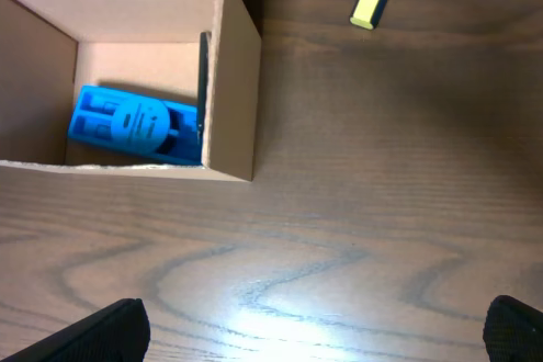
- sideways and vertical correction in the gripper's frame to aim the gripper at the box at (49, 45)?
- 23.9 cm left / 6.1 cm up
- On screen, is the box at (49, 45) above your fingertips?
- yes
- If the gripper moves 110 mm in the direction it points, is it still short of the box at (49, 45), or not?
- yes
